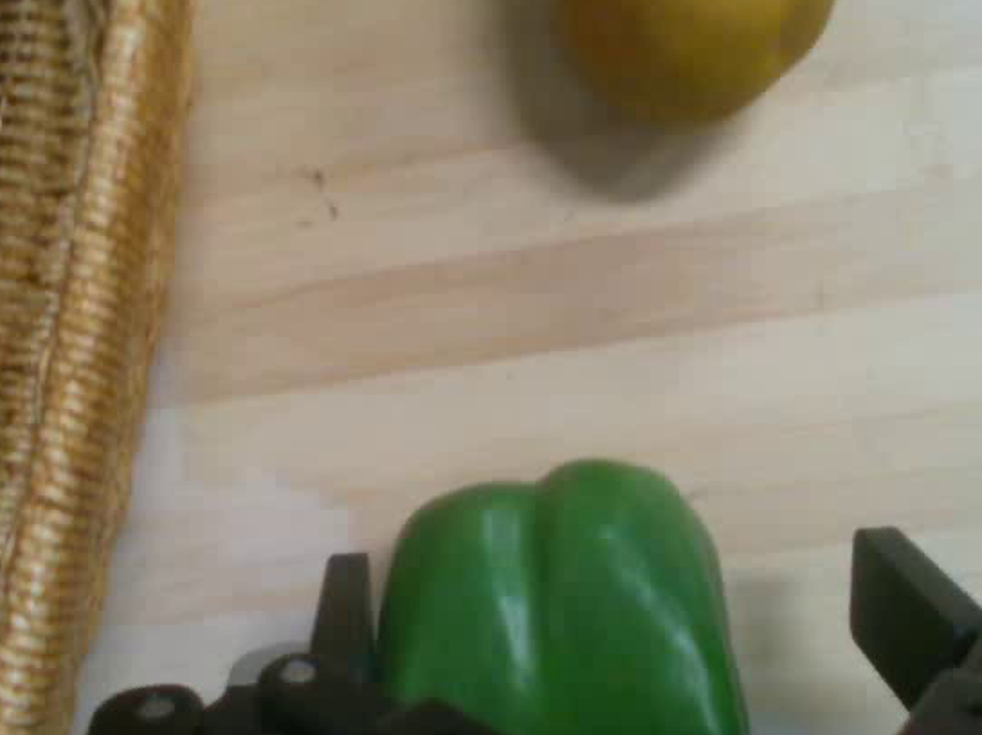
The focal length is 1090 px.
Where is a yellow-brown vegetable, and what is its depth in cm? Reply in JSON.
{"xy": [694, 26], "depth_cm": 19.5}
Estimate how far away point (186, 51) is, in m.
0.228
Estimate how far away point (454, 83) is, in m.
0.252
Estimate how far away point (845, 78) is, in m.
0.239
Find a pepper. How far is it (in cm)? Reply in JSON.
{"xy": [559, 600], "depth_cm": 18.8}
